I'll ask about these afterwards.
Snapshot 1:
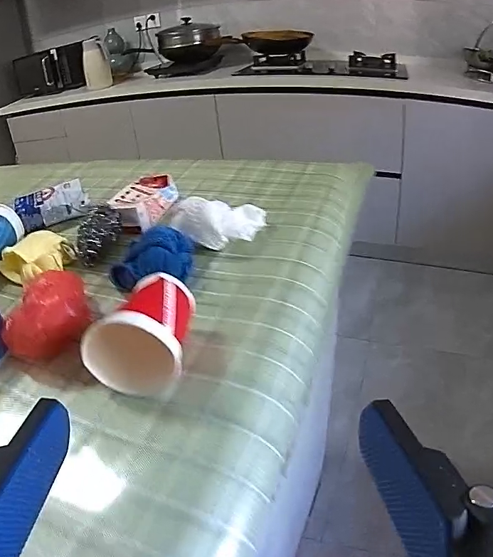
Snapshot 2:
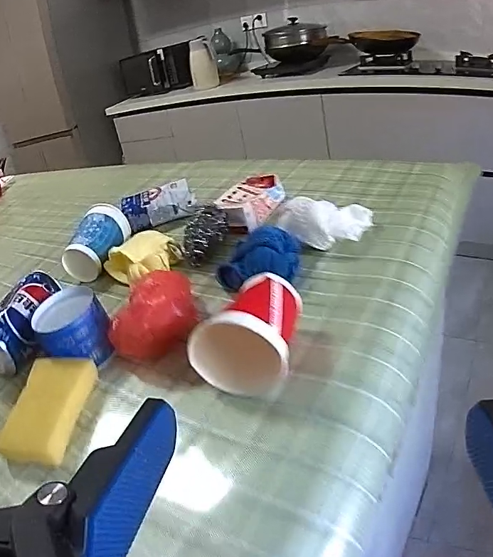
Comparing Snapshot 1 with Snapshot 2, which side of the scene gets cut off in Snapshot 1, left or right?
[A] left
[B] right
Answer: A
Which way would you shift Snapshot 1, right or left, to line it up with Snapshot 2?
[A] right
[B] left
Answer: A
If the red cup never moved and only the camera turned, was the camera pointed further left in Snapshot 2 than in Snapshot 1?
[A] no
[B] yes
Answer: B
